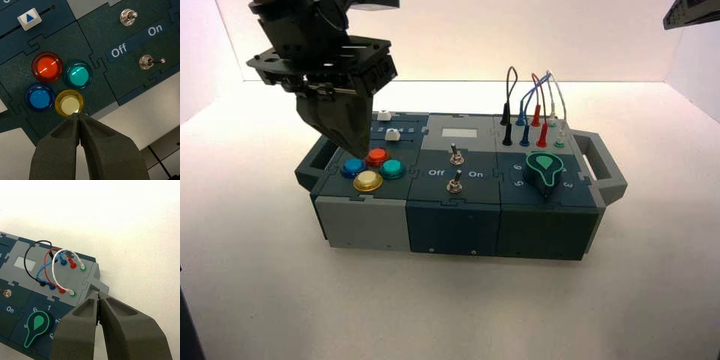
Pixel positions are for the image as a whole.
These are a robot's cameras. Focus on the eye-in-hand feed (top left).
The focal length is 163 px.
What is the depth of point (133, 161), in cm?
7.0
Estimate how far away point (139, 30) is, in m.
0.174
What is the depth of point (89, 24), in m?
0.165
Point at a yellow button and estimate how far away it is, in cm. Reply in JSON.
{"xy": [69, 104], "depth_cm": 17.5}
